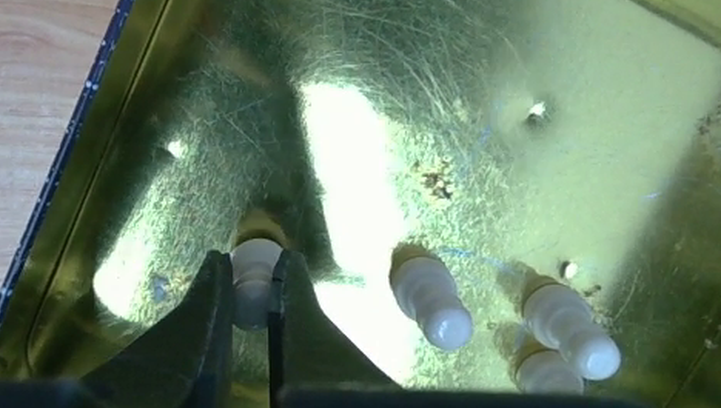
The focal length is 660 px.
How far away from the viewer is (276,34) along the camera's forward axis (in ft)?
0.505

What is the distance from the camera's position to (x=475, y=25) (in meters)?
0.160

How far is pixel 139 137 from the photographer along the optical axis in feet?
0.510

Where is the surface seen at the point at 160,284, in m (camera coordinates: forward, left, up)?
(0.167, 0.052, -0.021)

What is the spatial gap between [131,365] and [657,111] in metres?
0.144

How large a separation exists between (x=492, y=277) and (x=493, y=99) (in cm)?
4.7

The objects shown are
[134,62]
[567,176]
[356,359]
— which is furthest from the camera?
[567,176]

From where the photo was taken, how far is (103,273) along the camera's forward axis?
0.538 feet

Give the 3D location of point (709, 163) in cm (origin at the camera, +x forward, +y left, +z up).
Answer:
(17.9, -8.8, 1.0)

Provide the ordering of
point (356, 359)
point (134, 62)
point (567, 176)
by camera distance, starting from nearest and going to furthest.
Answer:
point (356, 359) → point (134, 62) → point (567, 176)

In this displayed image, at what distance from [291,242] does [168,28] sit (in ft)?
0.199

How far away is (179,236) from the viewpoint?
0.164 metres

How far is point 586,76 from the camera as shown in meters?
0.168

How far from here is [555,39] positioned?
16.4 centimetres

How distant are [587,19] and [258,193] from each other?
0.090 m

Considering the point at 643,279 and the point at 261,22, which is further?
the point at 643,279

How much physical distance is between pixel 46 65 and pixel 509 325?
137mm

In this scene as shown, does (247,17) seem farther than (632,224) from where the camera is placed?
No

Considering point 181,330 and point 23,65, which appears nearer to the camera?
point 181,330

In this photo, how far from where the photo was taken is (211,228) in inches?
6.50

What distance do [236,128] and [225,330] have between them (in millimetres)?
72

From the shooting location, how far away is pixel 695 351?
0.194 m

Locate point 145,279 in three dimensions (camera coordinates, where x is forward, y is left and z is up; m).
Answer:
(0.166, 0.056, -0.019)
